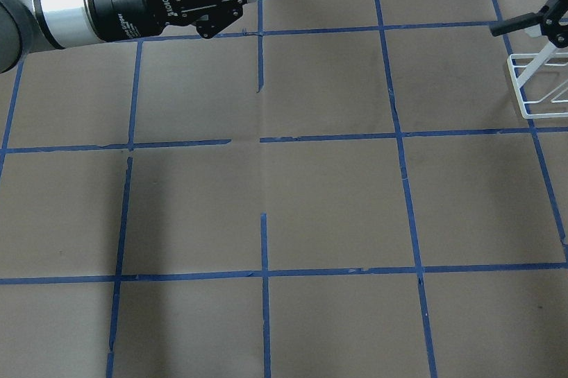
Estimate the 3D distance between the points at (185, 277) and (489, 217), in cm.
51.0
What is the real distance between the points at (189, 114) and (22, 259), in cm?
38.0
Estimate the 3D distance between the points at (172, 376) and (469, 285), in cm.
48.0
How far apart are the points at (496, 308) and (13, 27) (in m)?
0.755
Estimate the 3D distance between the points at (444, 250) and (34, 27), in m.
0.673
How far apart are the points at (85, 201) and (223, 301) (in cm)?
30.2
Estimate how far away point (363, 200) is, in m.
0.830
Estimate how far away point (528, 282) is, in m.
0.760
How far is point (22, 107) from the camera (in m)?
0.944
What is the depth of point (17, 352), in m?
0.755
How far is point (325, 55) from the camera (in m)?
0.950
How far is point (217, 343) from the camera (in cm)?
74.5
